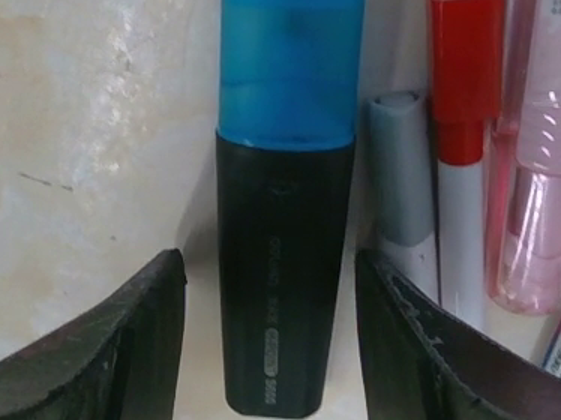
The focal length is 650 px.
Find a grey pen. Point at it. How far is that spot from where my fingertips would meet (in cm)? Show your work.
Where the fingertips would meet: pixel (271, 259), depth ≈ 14.9 cm
Grey pen: pixel (398, 165), depth ≈ 12.9 cm
Ahead = object depth - fingertip depth = 12.9 - 14.9 = -2.0 cm
Right of the fingertips ≈ 2.6 cm
Down from the fingertips ≈ -2.1 cm
Straight-line distance = sqrt(ahead^2 + right^2 + down^2) = sqrt((-2.0)^2 + 2.6^2 + (-2.1)^2) = 3.9 cm
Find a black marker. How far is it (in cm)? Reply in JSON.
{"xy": [285, 254], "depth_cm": 13.1}
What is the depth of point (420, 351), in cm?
8.6
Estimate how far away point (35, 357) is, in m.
0.084
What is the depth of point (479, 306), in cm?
14.4
